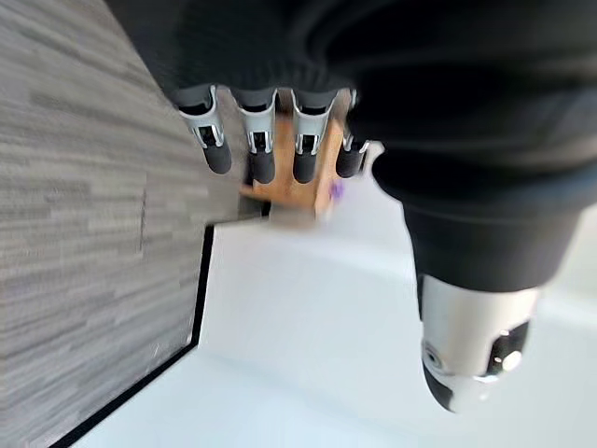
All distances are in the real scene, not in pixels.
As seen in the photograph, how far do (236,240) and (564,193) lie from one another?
1236mm

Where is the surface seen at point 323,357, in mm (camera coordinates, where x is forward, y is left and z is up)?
(1190, -75, -477)

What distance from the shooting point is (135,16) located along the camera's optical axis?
0.222 ft

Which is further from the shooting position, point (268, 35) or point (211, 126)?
point (211, 126)

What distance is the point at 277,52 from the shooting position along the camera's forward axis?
7.1 cm

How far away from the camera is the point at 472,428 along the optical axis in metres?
1.068

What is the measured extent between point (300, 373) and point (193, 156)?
3.145 ft

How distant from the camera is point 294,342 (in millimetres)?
1218

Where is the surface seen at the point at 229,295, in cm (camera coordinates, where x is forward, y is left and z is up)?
(128.4, 33.4, -24.0)

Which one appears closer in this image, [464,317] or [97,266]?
[464,317]

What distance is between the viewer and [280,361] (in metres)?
1.246

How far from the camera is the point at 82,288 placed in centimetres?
78.8

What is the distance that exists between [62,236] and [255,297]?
0.703 m

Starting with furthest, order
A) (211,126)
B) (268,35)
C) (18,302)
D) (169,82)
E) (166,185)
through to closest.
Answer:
(166,185) > (18,302) > (211,126) > (169,82) > (268,35)

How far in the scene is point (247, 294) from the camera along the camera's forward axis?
1.259 meters

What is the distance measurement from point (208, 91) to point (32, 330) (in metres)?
0.893

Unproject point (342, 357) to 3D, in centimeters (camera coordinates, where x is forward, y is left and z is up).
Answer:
(116.6, -15.1, -46.4)

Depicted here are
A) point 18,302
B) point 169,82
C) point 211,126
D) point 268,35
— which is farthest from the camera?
point 18,302

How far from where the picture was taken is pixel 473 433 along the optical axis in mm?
1067

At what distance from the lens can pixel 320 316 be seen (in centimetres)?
117.9

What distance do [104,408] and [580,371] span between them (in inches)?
62.20

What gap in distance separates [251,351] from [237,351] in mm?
69

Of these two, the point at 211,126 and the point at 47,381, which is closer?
the point at 211,126
